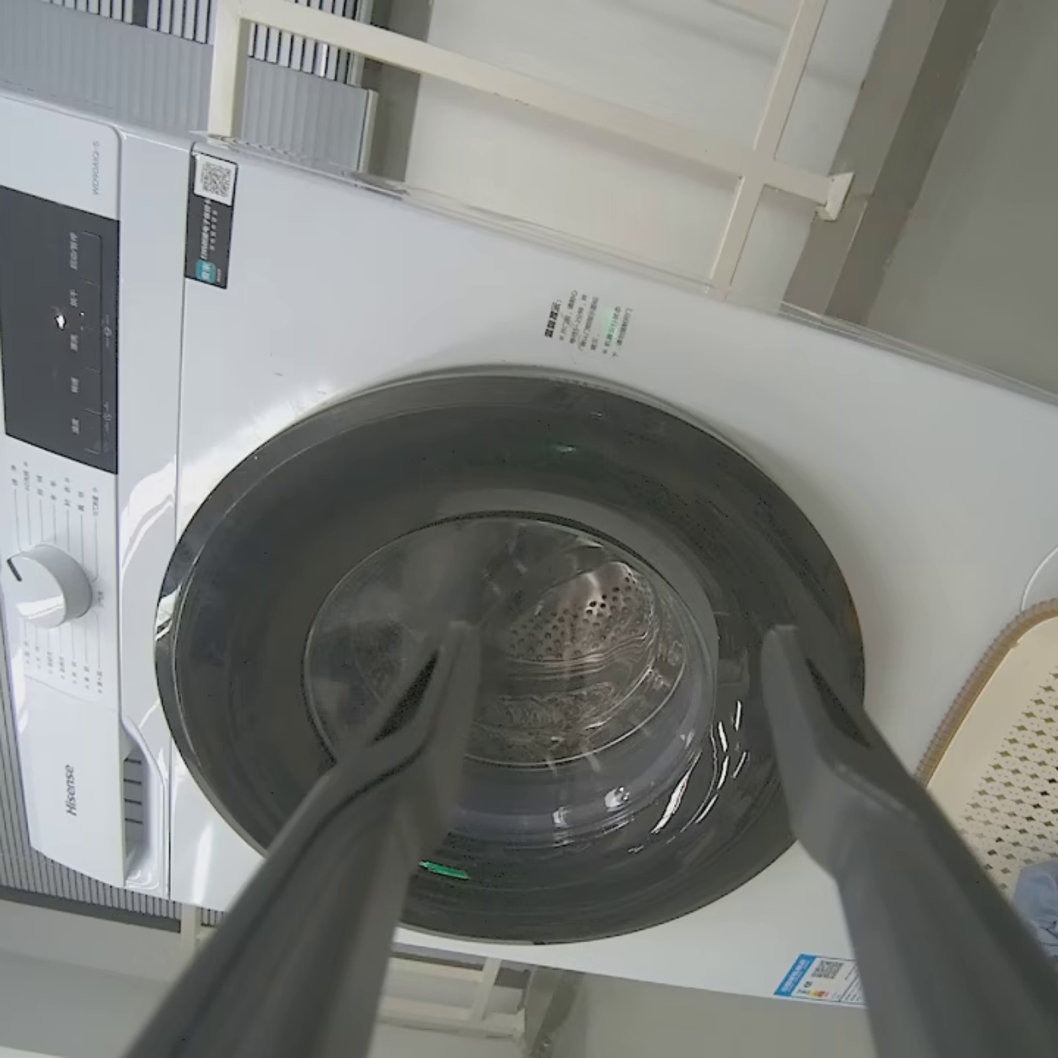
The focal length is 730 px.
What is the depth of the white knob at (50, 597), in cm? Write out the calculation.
Physical size ≈ 5.3 cm
Endpoints: (30, 548), (62, 624)
Size in pixels = √((62 - 30)² + (624 - 548)²) = 82 px
Distance = focal length · physical size / size in pixels = 730 · 5.3 / 82 = 47.2 cm
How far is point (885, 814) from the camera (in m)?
0.080
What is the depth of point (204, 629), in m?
0.460
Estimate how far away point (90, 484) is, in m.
0.445
